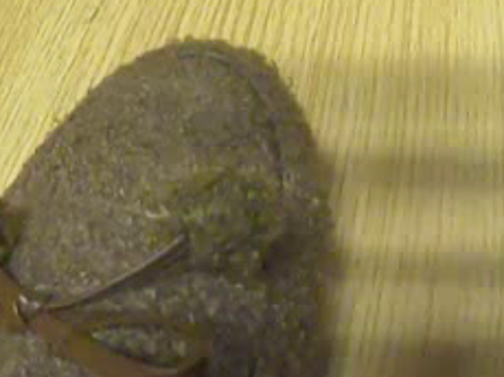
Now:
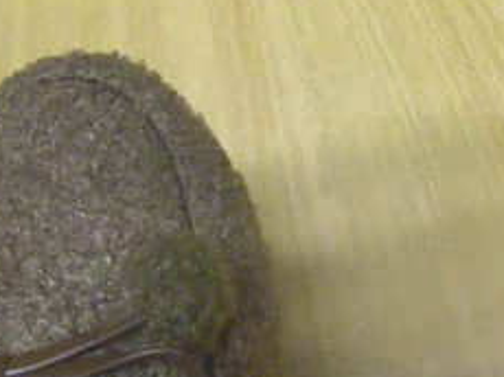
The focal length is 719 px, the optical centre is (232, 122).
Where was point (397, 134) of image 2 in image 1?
out of view
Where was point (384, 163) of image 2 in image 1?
out of view
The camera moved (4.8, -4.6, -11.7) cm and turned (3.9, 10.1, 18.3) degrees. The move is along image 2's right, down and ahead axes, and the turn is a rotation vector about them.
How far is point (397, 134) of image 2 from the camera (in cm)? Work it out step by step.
Match in image 1: out of view, so can't triangulate
Estimated depth ≈ 34.7 cm
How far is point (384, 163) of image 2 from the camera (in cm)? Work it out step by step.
Match in image 1: out of view, so can't triangulate
Estimated depth ≈ 33.9 cm
